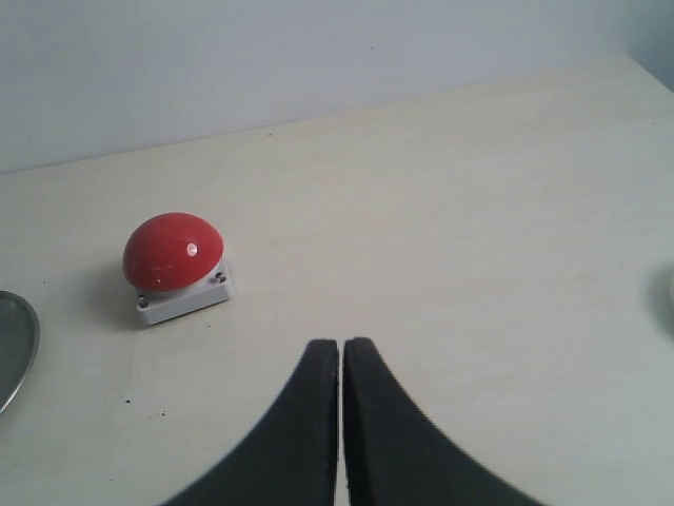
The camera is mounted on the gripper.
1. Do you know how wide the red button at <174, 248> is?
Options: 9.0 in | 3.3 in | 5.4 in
3.3 in
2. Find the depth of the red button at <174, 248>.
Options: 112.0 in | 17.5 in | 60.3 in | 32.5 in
17.5 in
